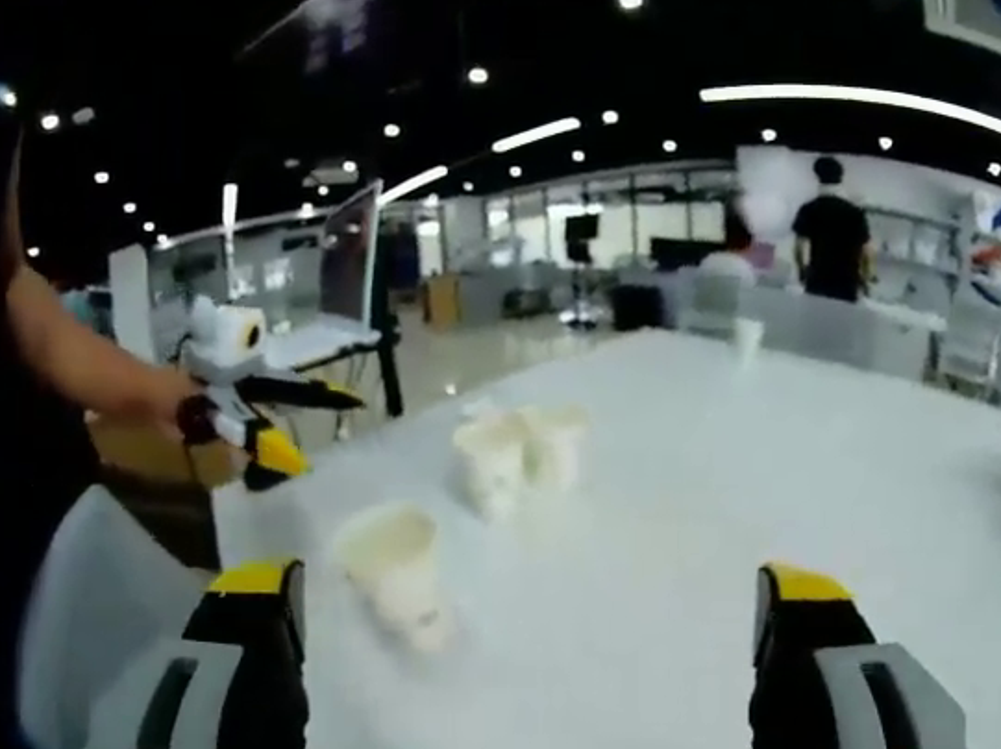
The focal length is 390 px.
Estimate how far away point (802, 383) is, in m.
0.680
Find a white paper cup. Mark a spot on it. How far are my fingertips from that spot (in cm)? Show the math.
Where the fingertips would meet: at (559, 555), depth ~ 12.8 cm
White paper cup: at (489, 444), depth ~ 37.4 cm
Forward = object depth - fingertip depth = 37.4 - 12.8 = 24.6 cm
Right of the fingertips ~ -4.7 cm
Down from the fingertips ~ -0.8 cm
Distance = sqrt(forward**2 + right**2 + down**2) = sqrt(24.6**2 + (-4.7)**2 + (-0.8)**2) = 25.1 cm
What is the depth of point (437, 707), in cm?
19.1
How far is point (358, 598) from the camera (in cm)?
28.3
